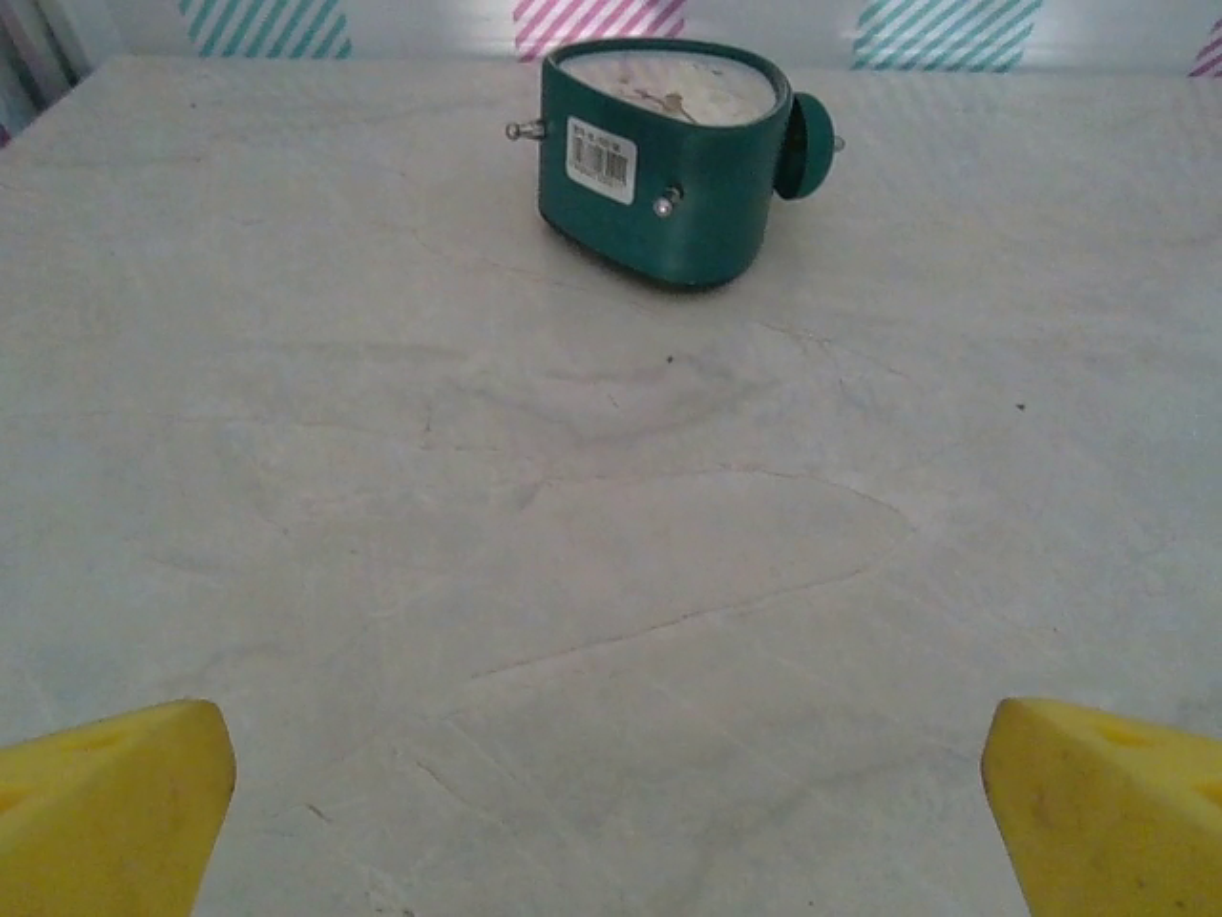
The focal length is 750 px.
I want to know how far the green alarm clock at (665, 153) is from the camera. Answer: I'd say 0.228 m.
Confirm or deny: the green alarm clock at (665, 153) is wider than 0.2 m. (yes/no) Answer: No
